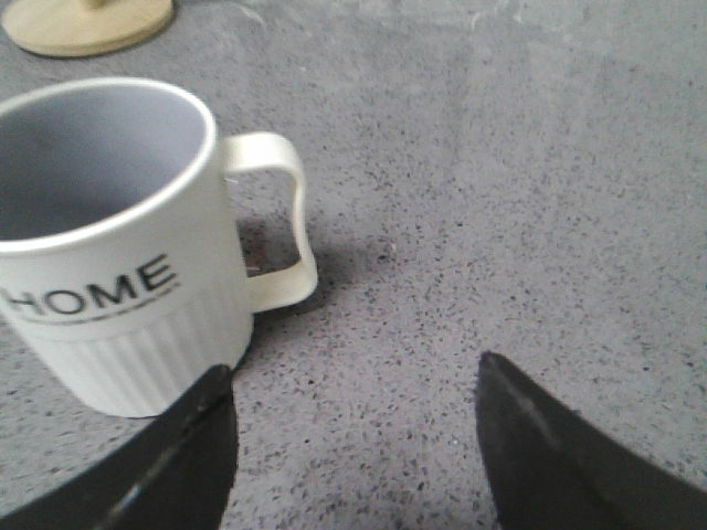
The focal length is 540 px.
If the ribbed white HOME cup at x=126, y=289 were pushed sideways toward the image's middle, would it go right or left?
right
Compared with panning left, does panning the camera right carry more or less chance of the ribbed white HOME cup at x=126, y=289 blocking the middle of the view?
less
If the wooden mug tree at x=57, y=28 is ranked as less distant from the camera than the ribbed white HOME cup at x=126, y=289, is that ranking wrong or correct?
wrong
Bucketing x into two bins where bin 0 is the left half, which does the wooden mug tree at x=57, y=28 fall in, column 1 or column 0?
column 0
